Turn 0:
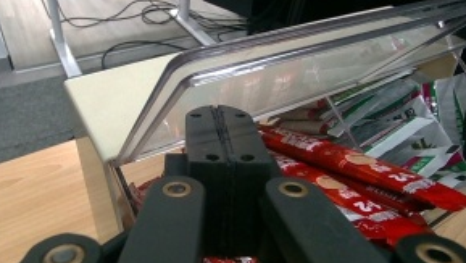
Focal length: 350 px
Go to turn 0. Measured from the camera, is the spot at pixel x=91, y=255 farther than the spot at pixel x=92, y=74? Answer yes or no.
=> No.
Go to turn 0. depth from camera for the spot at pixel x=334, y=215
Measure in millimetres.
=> 71 millimeters.
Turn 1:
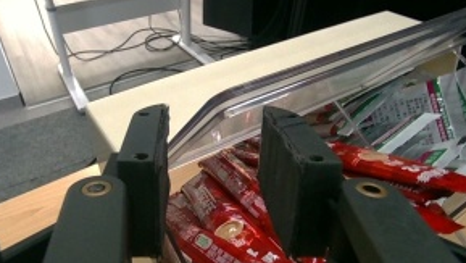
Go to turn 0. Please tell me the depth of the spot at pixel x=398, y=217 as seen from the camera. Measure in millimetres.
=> 163 millimeters.
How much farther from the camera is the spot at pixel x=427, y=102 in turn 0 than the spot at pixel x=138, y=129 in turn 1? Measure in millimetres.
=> 164 millimeters.
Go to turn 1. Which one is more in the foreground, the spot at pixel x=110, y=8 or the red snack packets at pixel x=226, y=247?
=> The red snack packets at pixel x=226, y=247.
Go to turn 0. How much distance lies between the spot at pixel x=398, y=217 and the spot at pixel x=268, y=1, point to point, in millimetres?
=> 1684 millimeters.
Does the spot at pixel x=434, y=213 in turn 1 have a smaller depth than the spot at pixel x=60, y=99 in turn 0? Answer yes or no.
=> Yes.
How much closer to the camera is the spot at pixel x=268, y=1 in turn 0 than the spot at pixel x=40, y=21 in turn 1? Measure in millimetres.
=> 750 millimeters.
